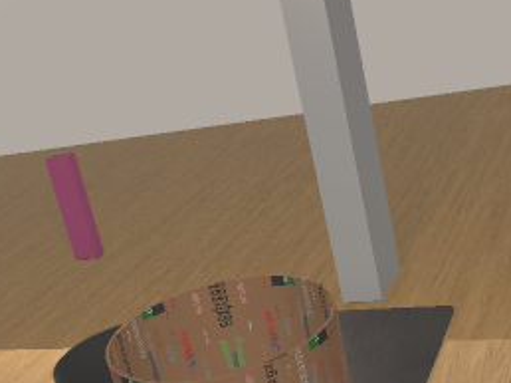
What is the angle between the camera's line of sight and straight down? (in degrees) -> 74°
